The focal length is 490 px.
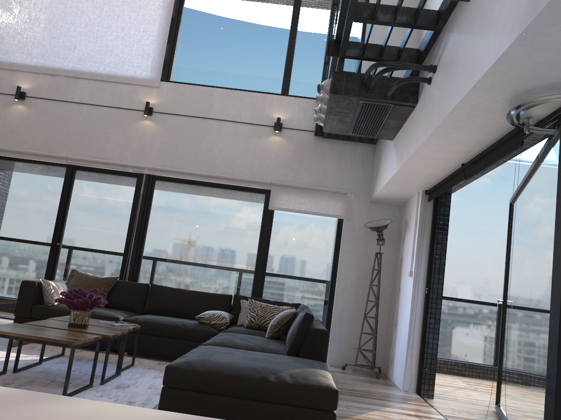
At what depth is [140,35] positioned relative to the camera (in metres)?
6.48

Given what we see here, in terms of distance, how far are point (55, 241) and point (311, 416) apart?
469 centimetres

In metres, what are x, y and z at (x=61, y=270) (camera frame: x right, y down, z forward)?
(-2.78, 0.67, 6.16)

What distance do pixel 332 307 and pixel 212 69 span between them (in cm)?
349

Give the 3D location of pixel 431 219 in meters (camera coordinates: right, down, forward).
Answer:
(1.57, 0.02, 5.05)

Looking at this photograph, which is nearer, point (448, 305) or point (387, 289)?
point (387, 289)

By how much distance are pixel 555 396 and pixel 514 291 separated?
6.44 ft

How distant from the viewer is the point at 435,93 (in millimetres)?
3380

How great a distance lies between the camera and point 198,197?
6.25 metres

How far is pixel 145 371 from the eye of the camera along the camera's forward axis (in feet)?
13.4

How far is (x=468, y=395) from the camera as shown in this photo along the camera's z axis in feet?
17.4

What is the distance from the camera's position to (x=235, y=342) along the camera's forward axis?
3.90 m

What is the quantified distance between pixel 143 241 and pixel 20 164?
195 centimetres

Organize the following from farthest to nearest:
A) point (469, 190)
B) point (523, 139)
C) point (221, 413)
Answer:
1. point (469, 190)
2. point (523, 139)
3. point (221, 413)

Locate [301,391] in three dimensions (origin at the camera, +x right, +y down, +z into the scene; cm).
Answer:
(12, 97, 271)

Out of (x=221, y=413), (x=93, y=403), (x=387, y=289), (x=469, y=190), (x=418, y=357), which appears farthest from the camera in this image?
(x=469, y=190)

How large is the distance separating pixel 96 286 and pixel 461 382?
181 inches

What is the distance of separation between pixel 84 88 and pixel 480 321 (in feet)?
20.8

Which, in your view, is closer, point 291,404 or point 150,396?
point 291,404

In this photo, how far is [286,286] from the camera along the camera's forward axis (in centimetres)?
606

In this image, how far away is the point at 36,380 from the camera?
10.9 ft

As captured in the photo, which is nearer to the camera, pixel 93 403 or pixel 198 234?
pixel 93 403

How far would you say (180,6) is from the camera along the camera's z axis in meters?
6.59
